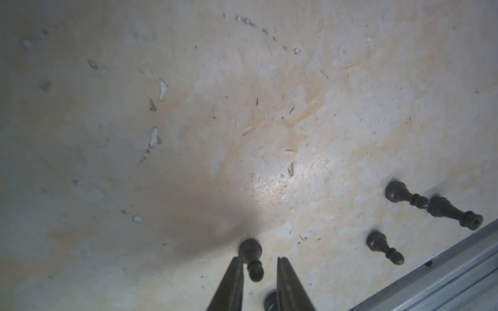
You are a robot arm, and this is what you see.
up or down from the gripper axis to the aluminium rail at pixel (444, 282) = down
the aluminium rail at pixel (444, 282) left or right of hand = right
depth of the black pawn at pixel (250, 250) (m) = 0.109
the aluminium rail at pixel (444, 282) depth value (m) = 0.183
